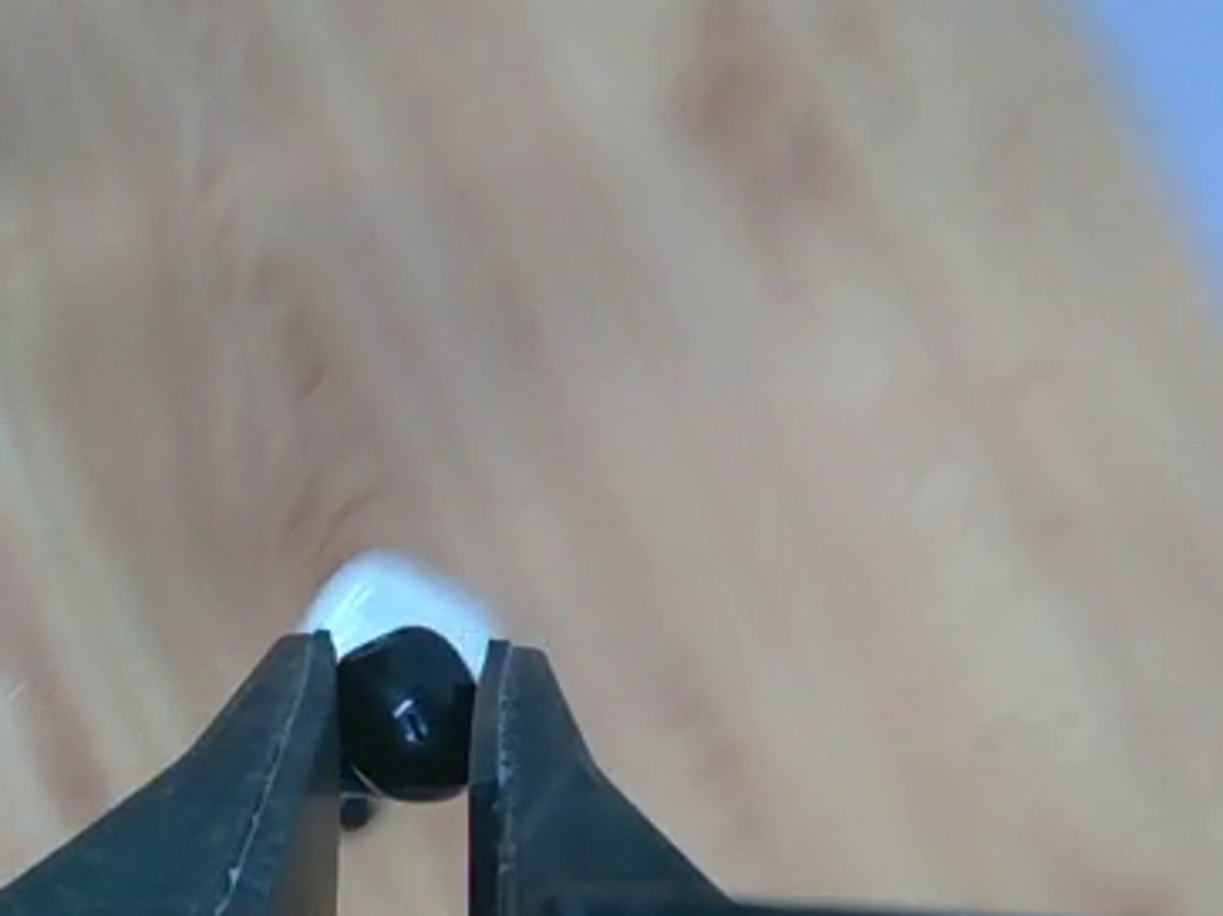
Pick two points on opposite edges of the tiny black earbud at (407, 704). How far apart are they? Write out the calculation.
True size ~ 1.7 cm
Opposite edges: (407, 628), (407, 803)
Apparent size = 803 - 628 = 175 px
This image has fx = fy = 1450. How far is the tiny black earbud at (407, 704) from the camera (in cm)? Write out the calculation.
Depth = focal length * true size / apparent size = 1450 * 1.7 / 175 = 14.1 cm
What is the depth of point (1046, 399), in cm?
49.8
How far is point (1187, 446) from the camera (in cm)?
50.9
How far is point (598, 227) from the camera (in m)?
0.470
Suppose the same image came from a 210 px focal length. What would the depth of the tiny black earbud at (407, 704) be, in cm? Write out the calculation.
Depth = focal length * true size / apparent size = 210 * 1.7 / 175 = 2.0 cm
